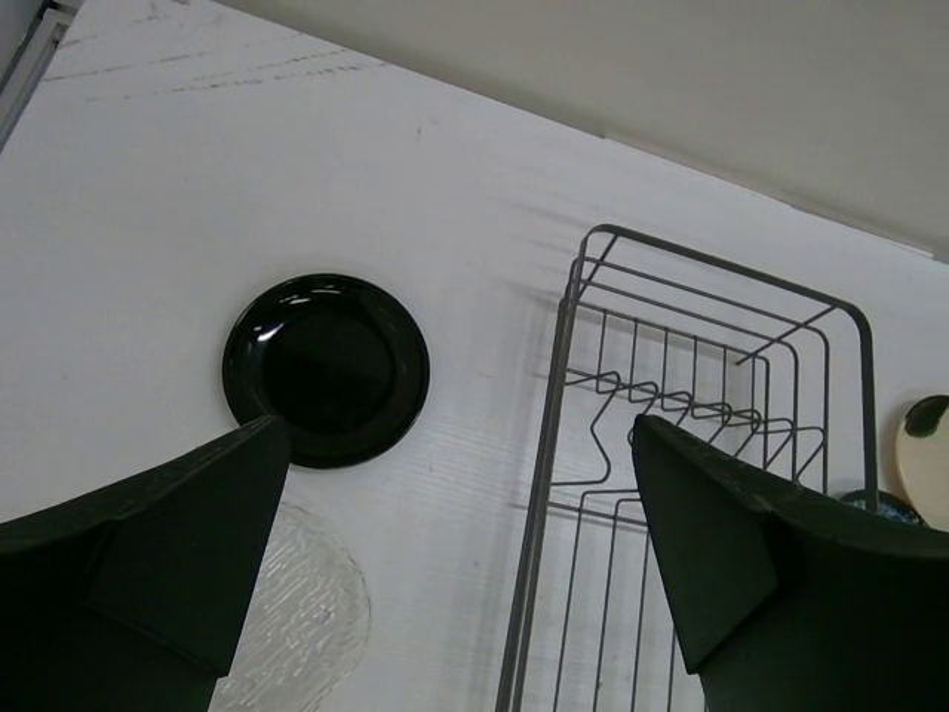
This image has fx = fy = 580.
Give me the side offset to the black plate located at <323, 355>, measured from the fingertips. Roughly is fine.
Left: 111mm

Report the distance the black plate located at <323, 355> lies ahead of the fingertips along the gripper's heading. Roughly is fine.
Approx. 203mm

